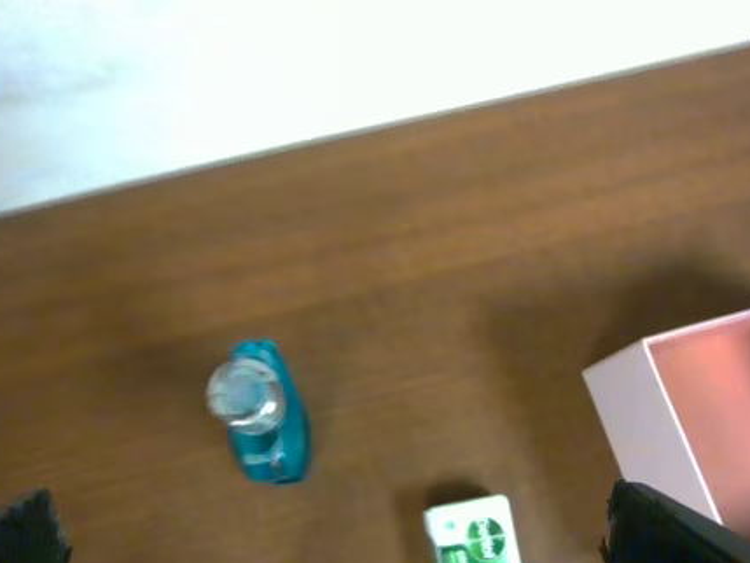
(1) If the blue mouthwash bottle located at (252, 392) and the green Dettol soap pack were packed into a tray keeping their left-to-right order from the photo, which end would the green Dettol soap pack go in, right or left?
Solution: right
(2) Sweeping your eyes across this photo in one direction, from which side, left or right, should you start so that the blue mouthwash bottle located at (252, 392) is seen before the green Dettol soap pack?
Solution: left
